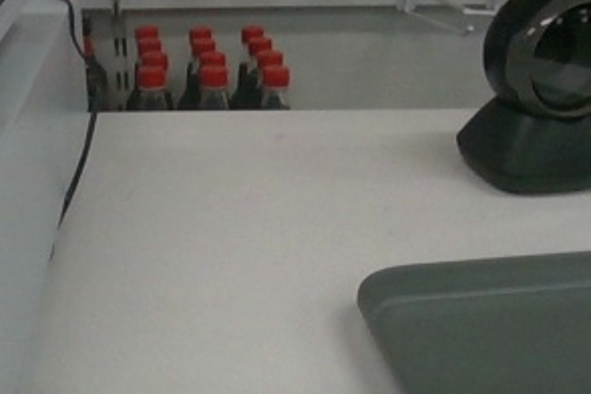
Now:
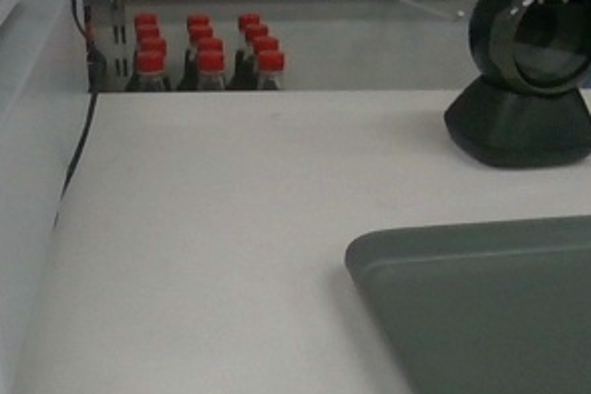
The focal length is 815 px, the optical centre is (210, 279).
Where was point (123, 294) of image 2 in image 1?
[123, 335]
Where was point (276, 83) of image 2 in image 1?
[281, 99]
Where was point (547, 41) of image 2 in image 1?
[565, 62]
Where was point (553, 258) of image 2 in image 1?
[577, 295]
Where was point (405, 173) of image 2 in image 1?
[417, 200]
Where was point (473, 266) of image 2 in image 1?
[492, 304]
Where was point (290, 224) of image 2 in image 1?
[298, 256]
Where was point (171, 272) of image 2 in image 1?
[174, 310]
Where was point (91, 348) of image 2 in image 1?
out of view
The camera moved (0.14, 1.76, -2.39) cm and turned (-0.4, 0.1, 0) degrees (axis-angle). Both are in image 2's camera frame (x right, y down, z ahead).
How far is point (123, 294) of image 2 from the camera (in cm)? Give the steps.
Match in image 1: (123, 335)
Lens distortion: small
Corrected for the turn = (123, 335) rotated by (0.4, -0.1, 0) degrees = (122, 329)
Disparity in y = 329 − 294 = 35 px
Pixels from centre = 329 − 279 = 50 px
Depth = (focal length × move down − pixels from centre × move ahead) / disparity = (815 × 1.76 − 50 × (-2.39)) / 35 = (1434.4 − (-119.5)) / 35 = 1553.9 / 35 = 44.4 cm
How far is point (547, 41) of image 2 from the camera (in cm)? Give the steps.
Match in image 1: (565, 62)
Lens distortion: small
Corrected for the turn = (565, 62) rotated by (0.4, -0.1, 0) degrees = (564, 56)
Disparity in x = 564 − 547 = 17 px
Pixels from centre = 564 − 210 = 354 px
Depth = (focal length × move right − pixels from centre × move ahead) / disparity = (815 × 0.14 − 354 × (-2.39)) / 17 = (114.1 − (-846.06)) / 17 = 960.16 / 17 = 56.5 cm
